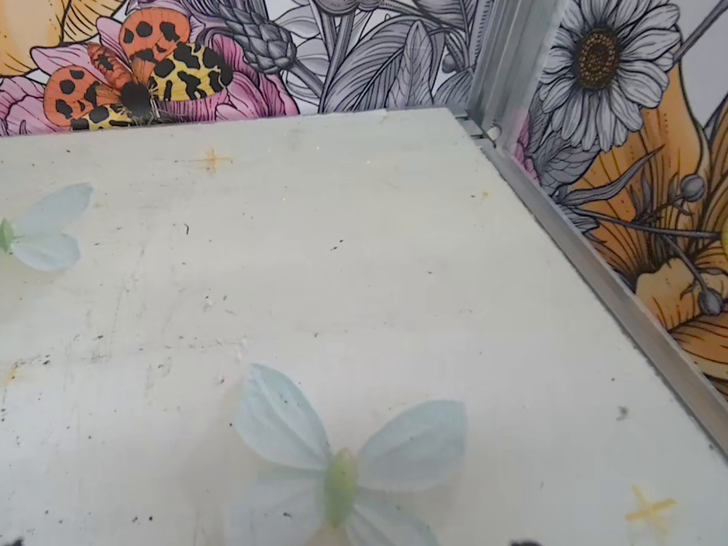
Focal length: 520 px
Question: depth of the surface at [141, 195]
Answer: 321 millimetres

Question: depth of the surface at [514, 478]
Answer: 229 millimetres

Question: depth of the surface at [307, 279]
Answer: 290 millimetres

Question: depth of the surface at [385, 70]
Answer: 460 millimetres

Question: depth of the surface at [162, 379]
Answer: 230 millimetres

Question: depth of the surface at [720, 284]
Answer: 340 millimetres

